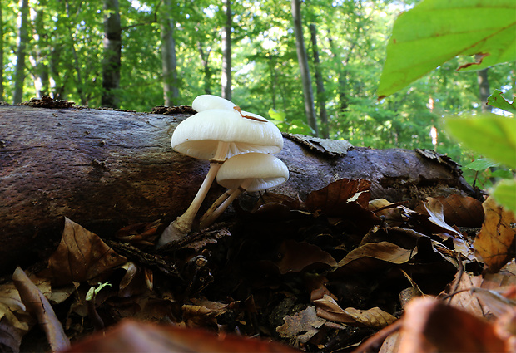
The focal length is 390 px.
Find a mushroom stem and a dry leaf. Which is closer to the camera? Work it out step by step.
Mushroom stem: pixel (197, 201), depth ≈ 22.8 cm
Dry leaf: pixel (80, 257), depth ≈ 18.6 cm
Compare the depths: 18.6 < 22.8
Closer: dry leaf
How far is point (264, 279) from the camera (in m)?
0.22
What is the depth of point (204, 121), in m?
0.20
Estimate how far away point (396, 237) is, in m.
0.21
